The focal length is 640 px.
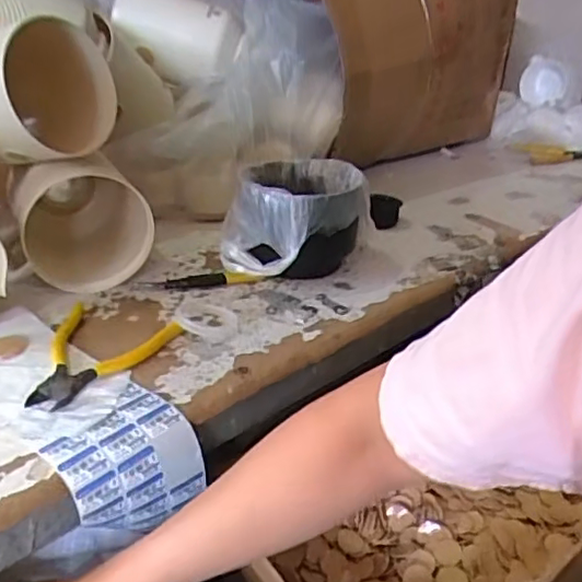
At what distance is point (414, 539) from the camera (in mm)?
749

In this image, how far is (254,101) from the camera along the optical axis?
2.958ft

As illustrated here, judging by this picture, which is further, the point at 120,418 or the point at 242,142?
the point at 242,142

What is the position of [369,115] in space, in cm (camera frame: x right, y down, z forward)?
(12.6, -28.3, 104.3)

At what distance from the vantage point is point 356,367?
683mm

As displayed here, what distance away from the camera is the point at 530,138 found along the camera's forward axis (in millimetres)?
1389

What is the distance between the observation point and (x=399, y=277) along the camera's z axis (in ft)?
2.553

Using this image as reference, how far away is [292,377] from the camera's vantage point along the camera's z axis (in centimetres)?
61.6

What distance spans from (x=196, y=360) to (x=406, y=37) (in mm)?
860

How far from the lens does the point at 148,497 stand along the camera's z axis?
1.669 ft

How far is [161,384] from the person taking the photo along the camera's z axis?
56.7cm

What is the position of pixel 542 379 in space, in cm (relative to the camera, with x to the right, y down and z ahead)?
(10.5, 3.7, 26.7)

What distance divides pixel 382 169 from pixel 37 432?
0.839 m

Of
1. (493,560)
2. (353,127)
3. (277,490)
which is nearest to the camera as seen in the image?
(277,490)

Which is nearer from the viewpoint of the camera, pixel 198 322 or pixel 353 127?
pixel 198 322

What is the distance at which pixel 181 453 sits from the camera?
52.2 centimetres

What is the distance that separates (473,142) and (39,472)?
1137 mm

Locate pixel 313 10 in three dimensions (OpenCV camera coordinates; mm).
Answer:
(36, -442, 1025)

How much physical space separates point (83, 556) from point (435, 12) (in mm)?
926

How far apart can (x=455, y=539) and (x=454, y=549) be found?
0.013m

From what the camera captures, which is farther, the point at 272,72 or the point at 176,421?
the point at 272,72

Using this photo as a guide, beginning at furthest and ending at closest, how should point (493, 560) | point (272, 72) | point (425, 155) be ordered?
point (425, 155)
point (272, 72)
point (493, 560)

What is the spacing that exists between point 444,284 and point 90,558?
1.601 feet
